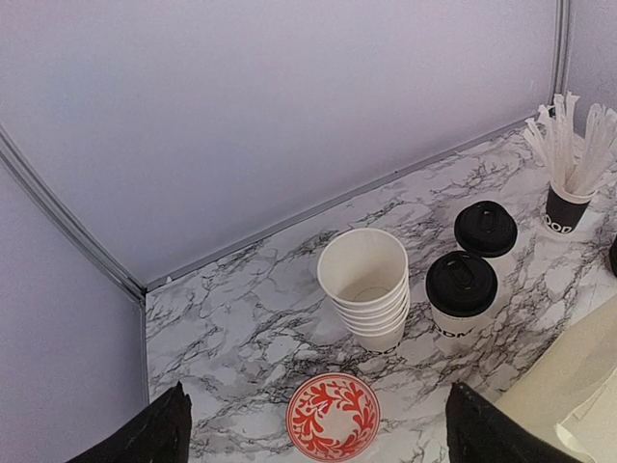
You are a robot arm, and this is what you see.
Query: Give me the range from the camera to the lid at (461, 280). Answer in a sentence.
Result: It's about 35.2 centimetres away.
Query: How far forward is the red patterned bowl at (333, 410), measured from the fingertips along where the gripper points? Tell me briefly.
Result: 19.9 centimetres.
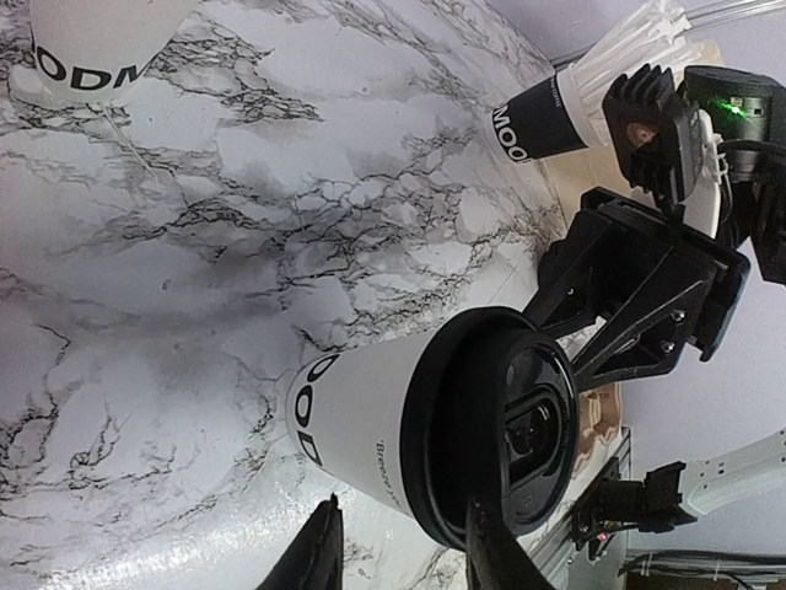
Query: Give me the range from the camera to the white cup at (96, 46). Answer in a sentence.
Result: It's about 10.3 centimetres away.
